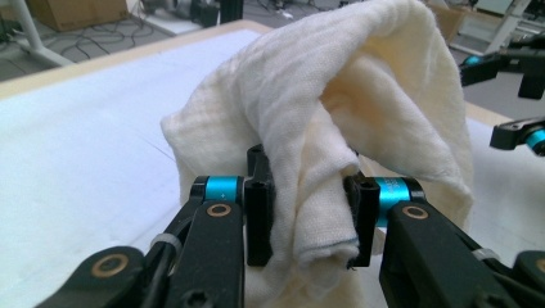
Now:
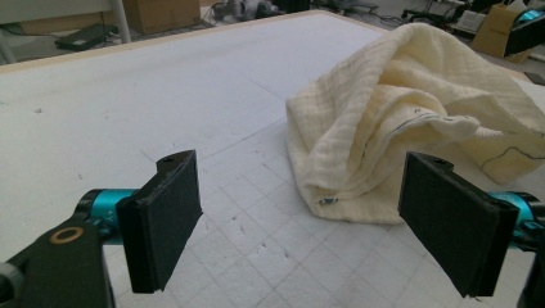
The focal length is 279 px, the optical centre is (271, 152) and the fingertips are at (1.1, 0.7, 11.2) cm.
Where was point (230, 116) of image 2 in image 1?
[114, 206]
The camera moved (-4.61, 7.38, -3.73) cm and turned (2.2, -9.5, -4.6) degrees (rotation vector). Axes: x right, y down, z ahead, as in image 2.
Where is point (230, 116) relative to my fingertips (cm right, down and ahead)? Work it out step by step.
Same point in image 1: (114, 206)
Lens distortion: small
Without the rotation = (114, 206) rotated by (-2.2, 9.5, 4.6) degrees = (165, 203)
Shift in y = 203 − 116 = 87 px
Pixels from centre = 203 − 152 = 51 px
Depth = (focal length × move down − pixels from centre × move ahead) ÷ shift = (279 × 7.38 − 51 × (-3.73)) ÷ 87 = (2059.02 − (-190.23)) ÷ 87 = 2249.25 ÷ 87 = 25.9 cm
Right of the camera = (x − centre x) × depth ÷ focal length = (230 − 271) × 25.9 ÷ 279 = -3.8 cm
Down from the camera = (y − centre y) × depth ÷ focal length = (116 − 152) × 25.9 ÷ 279 = -3.3 cm
From the fingertips = (right, down, depth) − fingertips = (-3.8, -3.3, 25.9) − (1.1, 0.7, 11.2) = (-4.9, -4.0, 14.7) cm
Would closing now pinch that exact spot? no
